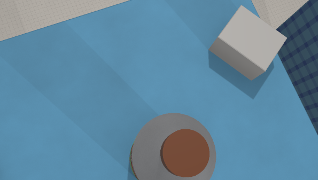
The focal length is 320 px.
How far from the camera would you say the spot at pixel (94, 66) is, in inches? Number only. 14.1
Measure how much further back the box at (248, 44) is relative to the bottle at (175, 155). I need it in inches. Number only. 5.7
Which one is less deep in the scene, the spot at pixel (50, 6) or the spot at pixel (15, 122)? spot at pixel (15, 122)
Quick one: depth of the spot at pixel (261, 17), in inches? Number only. 51.7
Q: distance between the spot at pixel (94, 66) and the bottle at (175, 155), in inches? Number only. 7.6
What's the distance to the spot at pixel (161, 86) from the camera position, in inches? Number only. 14.2
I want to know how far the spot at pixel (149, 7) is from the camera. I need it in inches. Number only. 15.0
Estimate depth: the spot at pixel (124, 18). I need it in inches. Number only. 14.8
